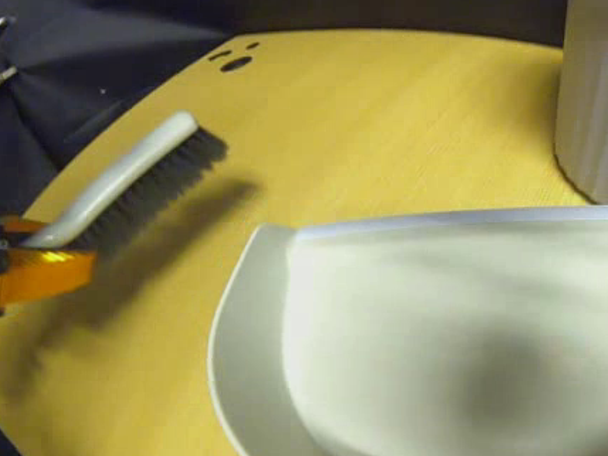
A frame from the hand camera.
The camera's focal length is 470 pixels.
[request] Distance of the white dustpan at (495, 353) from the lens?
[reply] The depth is 15.1 centimeters.
